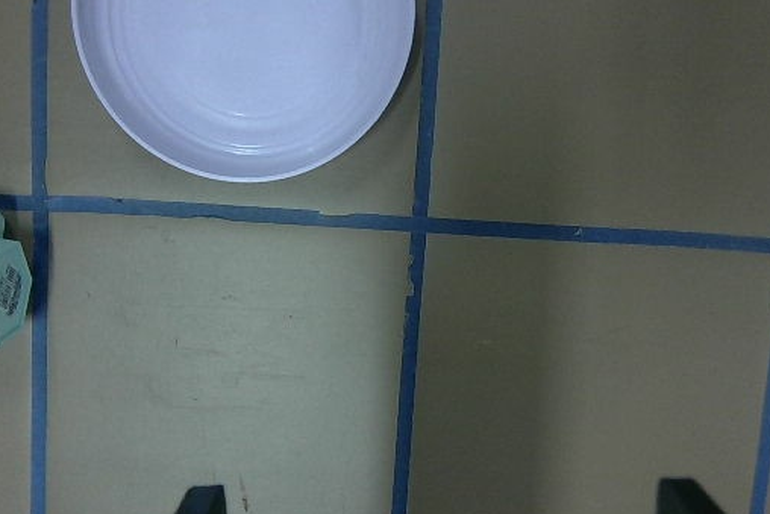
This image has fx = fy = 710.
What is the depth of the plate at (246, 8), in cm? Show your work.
Actual size ≈ 20.0 cm
Edge pixels: (75, 30), (413, 30)
Size in the image = 413 - 75 = 338 px
Depth = focal length × actual size / size in the image = 710 × 20.0 / 338 = 42.0 cm
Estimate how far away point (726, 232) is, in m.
0.461
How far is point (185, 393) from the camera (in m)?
0.474
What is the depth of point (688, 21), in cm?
44.0
